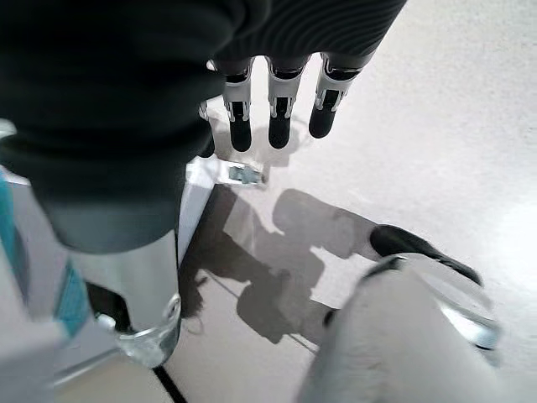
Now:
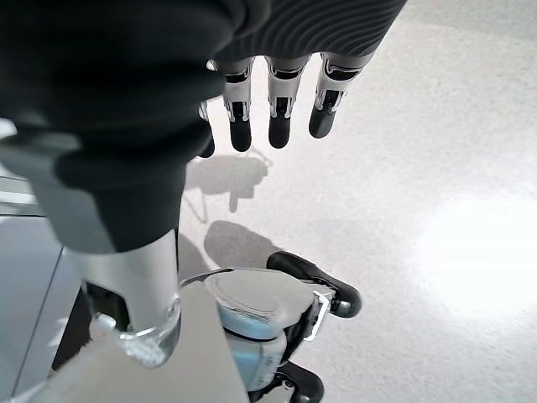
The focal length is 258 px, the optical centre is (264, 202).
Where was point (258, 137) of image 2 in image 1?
[365, 100]
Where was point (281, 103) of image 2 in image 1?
on the gripper
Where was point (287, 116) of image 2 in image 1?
on the gripper
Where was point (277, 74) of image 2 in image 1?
on the gripper
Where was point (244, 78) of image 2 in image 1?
on the gripper
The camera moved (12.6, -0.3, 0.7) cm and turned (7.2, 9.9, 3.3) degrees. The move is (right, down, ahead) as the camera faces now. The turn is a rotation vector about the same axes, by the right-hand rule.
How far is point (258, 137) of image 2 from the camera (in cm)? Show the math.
Match in image 1: (365, 100)
Lens distortion: small
With the camera's turn undone = (365, 100) rotated by (-7.2, -9.9, -3.3) degrees = (309, 136)
Parallax in x = 309 - 258 = 51 px
Pixels from centre = 309 - 264 = 45 px
Depth = (focal length × move right - pixels from centre × move ahead) / parallax = (258 × 12.6 - 45 × 0.7) / 51 = (3250.8 - 31.5) / 51 = 3219.3 / 51 = 63.1 cm
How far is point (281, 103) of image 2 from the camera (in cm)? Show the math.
Match in image 1: it moves with the camera, so can't triangulate
Estimated depth ≈ 15.0 cm
